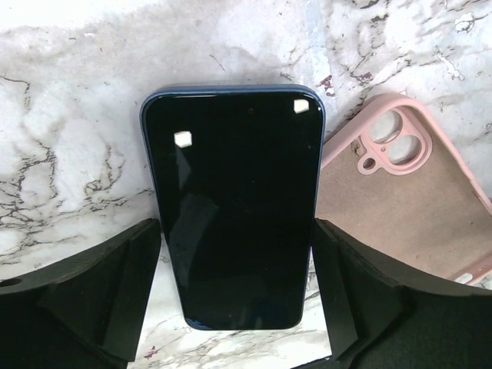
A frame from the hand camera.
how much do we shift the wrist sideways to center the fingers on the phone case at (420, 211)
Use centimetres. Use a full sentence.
The lateral offset of the phone case at (420, 211) from the gripper fingertips is 10.7 centimeters to the right.
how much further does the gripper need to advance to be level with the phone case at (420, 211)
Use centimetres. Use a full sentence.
The gripper's remaining advance to be level with the phone case at (420, 211) is 2.0 centimeters.
